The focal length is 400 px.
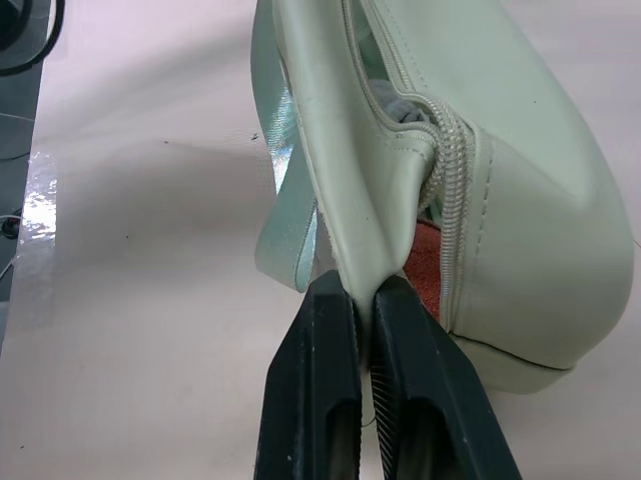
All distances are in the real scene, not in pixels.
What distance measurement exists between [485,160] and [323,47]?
0.158 feet

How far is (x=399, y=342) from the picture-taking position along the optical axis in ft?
0.21

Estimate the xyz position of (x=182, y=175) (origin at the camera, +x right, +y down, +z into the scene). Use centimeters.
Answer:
(-9.7, -4.7, 28.8)

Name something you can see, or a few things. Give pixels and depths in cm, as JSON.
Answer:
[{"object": "zipper", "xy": [451, 199], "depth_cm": 8.5}]

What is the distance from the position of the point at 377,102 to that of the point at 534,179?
4.1 centimetres

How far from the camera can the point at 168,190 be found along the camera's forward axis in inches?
11.05

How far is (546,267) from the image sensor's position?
96 mm

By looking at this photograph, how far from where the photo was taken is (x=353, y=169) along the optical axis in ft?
0.28

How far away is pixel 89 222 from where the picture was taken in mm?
273

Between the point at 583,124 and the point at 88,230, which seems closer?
the point at 583,124

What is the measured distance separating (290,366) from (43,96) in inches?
16.78

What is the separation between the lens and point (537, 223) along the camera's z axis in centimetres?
9.3

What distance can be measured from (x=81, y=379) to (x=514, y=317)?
0.22m

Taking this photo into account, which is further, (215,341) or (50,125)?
(50,125)

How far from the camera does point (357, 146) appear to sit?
0.09 metres

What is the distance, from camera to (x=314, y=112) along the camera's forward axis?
0.298 ft

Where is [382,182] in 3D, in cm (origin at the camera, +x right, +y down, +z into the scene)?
(1.5, -1.3, 9.2)

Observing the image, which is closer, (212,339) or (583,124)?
(583,124)
